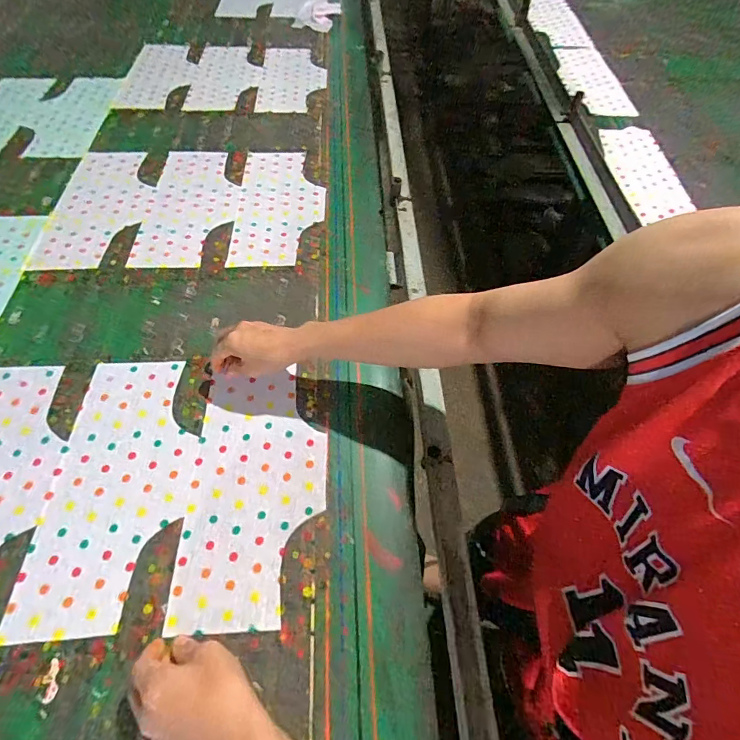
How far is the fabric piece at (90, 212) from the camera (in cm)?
80.1
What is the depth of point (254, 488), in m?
0.536
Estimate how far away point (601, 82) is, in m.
1.111
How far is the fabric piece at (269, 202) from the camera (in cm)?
82.7
